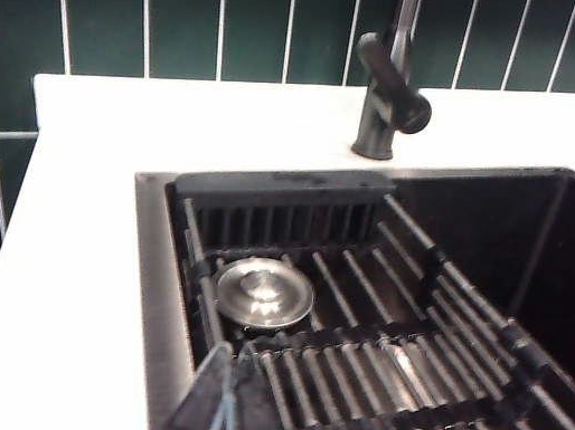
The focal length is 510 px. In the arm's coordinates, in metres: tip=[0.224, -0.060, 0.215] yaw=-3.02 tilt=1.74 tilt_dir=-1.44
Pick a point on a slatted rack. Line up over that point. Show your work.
Slatted rack: pixel (364, 331)
Spot straight below the gripper: below the image
Error right in the image ≈ 0.085 m
Error up in the image ≈ 0.260 m
Image right, in the arm's axes = (cos(yaw), sin(yaw)) = (cos(-3.02), sin(-3.02)) = (-0.993, -0.121)
Image up, in the arm's axes = (-sin(yaw), cos(yaw)) = (0.121, -0.993)
Move = error right * image right + error up * image up = 0.085 * (-0.993, -0.121) + 0.260 * (0.121, -0.993) = (-0.053, -0.268) m
New position = tip + move = (0.224, -0.060) + (-0.053, -0.268) = (0.171, -0.328) m
Length of the move = sqrt((-0.053)^2 + (-0.268)^2) = 0.273 m
Lined up to begin with (within 0.02 m)? 0.273 >= 0.02, so no
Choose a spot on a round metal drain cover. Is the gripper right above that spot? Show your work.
Round metal drain cover: pixel (265, 289)
Spot straight below the gripper: below the image
Error right in the image ≈ 0.004 m
Error up in the image ≈ 0.275 m
Image right, in the arm's axes = (cos(yaw), sin(yaw)) = (cos(-3.02), sin(-3.02)) = (-0.993, -0.121)
Image up, in the arm's axes = (-sin(yaw), cos(yaw)) = (0.121, -0.993)
Move = error right * image right + error up * image up = 0.004 * (-0.993, -0.121) + 0.275 * (0.121, -0.993) = (0.029, -0.274) m
New position = tip + move = (0.224, -0.060) + (0.029, -0.274) = (0.253, -0.334) m
Length of the move = sqrt(0.029^2 + (-0.274)^2) = 0.276 m
Lined up (within 0.02 m)? 0.276 >= 0.02, so no
